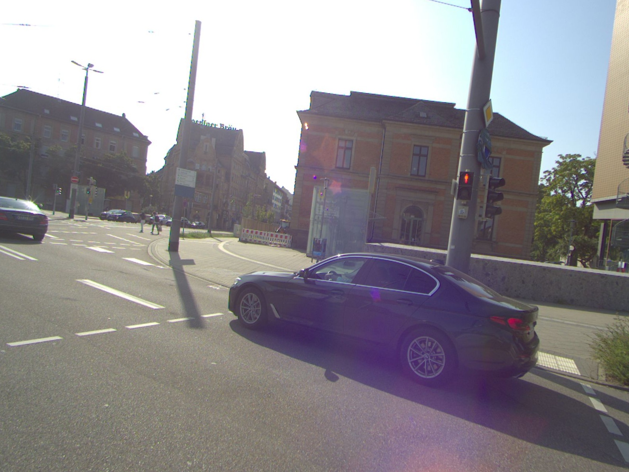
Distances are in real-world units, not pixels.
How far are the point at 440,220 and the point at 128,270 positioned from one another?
2484cm

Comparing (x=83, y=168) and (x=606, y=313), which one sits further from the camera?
(x=83, y=168)

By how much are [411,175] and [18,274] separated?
27031mm

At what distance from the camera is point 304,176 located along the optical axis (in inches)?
1282

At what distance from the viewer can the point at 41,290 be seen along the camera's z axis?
7404mm

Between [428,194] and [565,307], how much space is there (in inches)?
743

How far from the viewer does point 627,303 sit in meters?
13.1

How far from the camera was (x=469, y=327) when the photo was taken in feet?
13.9

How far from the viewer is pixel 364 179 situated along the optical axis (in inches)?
1262

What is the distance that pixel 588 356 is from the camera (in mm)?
6871

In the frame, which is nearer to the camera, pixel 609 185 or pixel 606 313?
pixel 606 313

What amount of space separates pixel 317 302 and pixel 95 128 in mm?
85070

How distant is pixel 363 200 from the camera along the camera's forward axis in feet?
75.4

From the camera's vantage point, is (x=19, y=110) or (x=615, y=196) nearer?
(x=615, y=196)

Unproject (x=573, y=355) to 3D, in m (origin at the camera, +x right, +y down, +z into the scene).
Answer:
(4.82, 2.13, 6.86)

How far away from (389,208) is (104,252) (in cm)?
2145

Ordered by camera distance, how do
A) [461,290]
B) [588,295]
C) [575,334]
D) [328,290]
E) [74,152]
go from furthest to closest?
[74,152] > [588,295] > [575,334] > [328,290] > [461,290]

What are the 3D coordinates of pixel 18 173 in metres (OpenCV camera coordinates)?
(-50.57, -10.21, 70.27)

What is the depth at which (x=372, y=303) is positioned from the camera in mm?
5068

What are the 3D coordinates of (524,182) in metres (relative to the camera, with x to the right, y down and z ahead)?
(17.23, -4.25, 30.89)

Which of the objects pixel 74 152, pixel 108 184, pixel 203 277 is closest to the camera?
pixel 203 277

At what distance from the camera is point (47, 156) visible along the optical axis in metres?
73.2

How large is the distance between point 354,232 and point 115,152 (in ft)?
235
